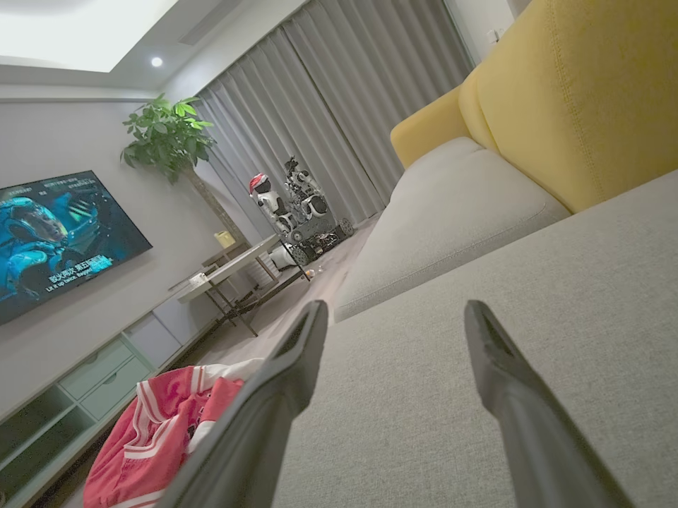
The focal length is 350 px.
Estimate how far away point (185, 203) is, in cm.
336.3
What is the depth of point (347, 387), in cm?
38.6
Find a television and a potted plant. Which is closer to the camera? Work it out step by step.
Television: at (32, 240), depth ~ 203.1 cm
Potted plant: at (166, 135), depth ~ 300.4 cm
Depths: 203.1 < 300.4
Closer to the camera: television
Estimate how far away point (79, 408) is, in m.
1.741
